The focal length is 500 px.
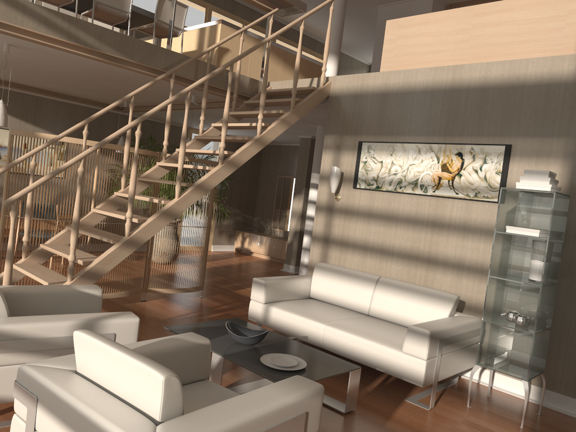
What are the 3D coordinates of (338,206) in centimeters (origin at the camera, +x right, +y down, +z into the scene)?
(53, -10, 530)

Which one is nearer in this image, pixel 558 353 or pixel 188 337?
pixel 188 337

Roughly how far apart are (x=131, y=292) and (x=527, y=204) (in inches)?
152

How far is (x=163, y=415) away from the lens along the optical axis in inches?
65.6

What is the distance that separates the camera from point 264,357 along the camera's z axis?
10.5ft

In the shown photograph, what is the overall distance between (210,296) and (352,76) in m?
3.07

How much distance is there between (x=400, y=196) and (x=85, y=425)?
12.1ft

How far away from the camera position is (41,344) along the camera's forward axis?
250 cm

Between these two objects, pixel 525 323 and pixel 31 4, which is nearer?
pixel 525 323

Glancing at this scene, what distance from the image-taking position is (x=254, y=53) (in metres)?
7.32

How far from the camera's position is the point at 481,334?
11.8ft

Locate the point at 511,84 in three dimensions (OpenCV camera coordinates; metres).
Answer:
(1.85, -1.09, 4.13)

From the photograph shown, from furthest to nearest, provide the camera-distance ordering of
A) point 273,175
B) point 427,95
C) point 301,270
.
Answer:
point 273,175
point 301,270
point 427,95

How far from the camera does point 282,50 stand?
772 cm

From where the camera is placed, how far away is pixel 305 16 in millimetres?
5053

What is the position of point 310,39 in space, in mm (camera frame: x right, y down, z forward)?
(535, -4139, 11708)

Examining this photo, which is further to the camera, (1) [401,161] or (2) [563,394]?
(1) [401,161]

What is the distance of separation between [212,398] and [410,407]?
1.76m

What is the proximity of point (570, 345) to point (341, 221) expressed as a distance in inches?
92.8

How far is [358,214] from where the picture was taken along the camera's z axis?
5.12 m

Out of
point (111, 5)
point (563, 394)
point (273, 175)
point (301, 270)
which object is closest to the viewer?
point (563, 394)

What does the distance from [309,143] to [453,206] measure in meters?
4.51

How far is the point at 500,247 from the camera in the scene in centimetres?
365
